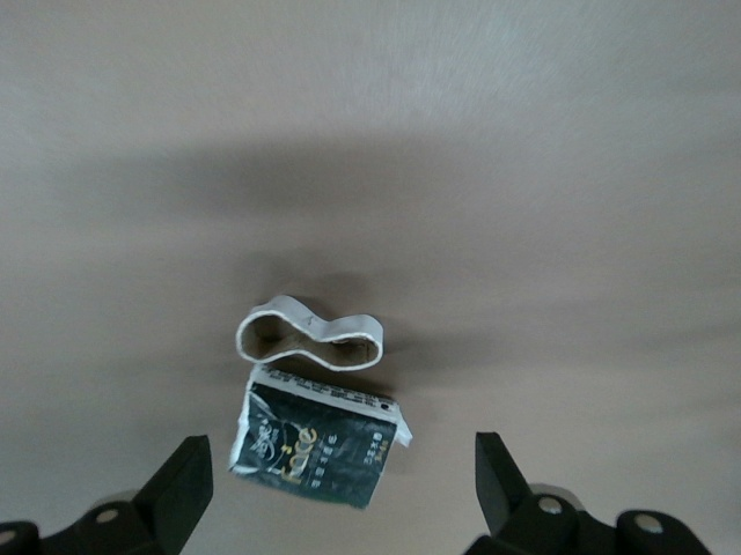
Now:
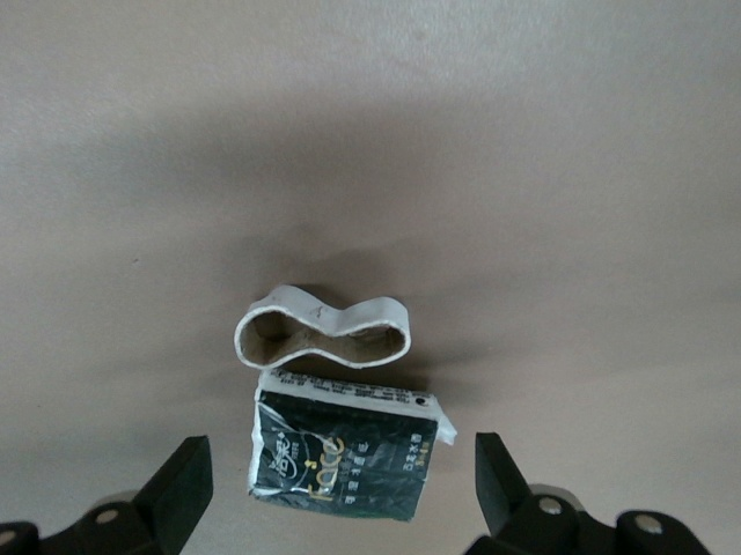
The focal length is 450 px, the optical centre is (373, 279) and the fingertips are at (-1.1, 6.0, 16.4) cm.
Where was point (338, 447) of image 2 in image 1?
[311, 436]
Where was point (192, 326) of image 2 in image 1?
[200, 321]
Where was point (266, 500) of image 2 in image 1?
[244, 477]
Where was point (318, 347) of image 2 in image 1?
[306, 349]
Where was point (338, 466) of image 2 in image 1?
[309, 453]
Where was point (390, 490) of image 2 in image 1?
[350, 479]
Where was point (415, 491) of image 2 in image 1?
[371, 483]
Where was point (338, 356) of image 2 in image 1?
[321, 359]
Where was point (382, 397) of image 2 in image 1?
[353, 399]
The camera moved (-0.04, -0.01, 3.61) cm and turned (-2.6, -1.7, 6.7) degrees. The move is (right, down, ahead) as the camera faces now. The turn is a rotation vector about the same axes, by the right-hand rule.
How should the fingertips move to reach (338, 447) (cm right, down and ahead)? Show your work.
Same point in image 1: (311, 436)
Lens distortion: small
Corrected for the turn = (311, 436) rotated by (2.6, 1.7, -6.7) degrees = (343, 418)
Shift in y = 418 − 447 = -29 px
Pixels from centre = 418 − 279 = 139 px
Depth = (focal length × move down − pixels from centre × move ahead) / shift = (450 × (-0.01) − 139 × 3.61) / (-29) = (-4.5 − 501.79) / (-29) = -506.29 / (-29) = 17.5 cm
Right of the camera = (x − centre x) × depth / focal length = (338 − 373) × 17.5 / 450 = -1.4 cm
Down from the camera = (y − centre y) × depth / focal length = (447 − 279) × 17.5 / 450 = 6.5 cm
From the fingertips = (right, down, depth) − fingertips = (-1.4, 6.5, 17.5) − (-1.1, 6.0, 16.4) = (-0.3, 0.5, 1.1) cm
Between the fingers? maybe
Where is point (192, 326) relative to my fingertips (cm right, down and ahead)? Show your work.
Same point in image 1: (200, 321)
Lens distortion: small
Corrected for the turn = (200, 321) rotated by (2.6, 1.7, -6.7) degrees = (221, 319)
Shift in x = 221 − 192 = 29 px
Pixels from centre = 221 − 373 = -152 px
Depth = (focal length × move right − pixels from centre × move ahead) / shift = (450 × (-0.04) − (-152) × 3.61) / 29 = (-18 − (-548.72)) / 29 = 530.72 / 29 = 18.3 cm
Right of the camera = (x − centre x) × depth / focal length = (192 − 373) × 18.3 / 450 = -7.4 cm
Down from the camera = (y − centre y) × depth / focal length = (326 − 279) × 18.3 / 450 = 1.9 cm
From the fingertips = (right, down, depth) − fingertips = (-7.4, 1.9, 18.3) − (-1.1, 6.0, 16.4) = (-6.3, -4.1, 1.9) cm
Between the fingers? no
